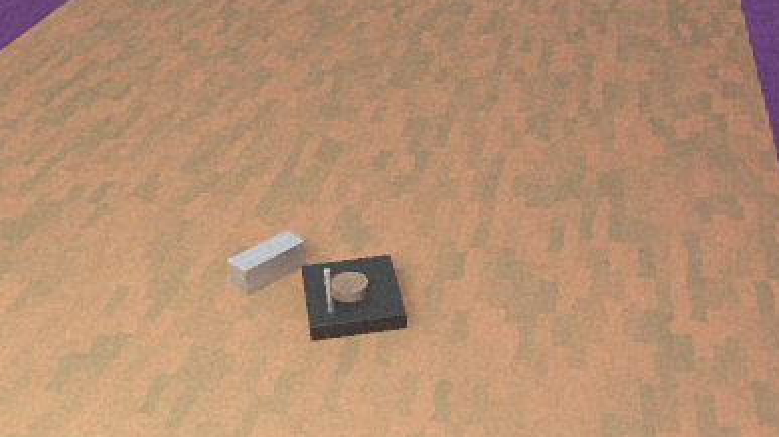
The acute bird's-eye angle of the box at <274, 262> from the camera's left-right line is 42 degrees.
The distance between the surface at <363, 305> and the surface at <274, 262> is 8.5cm.
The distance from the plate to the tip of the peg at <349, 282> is 0.8cm.
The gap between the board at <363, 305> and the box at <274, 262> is 1.2cm.
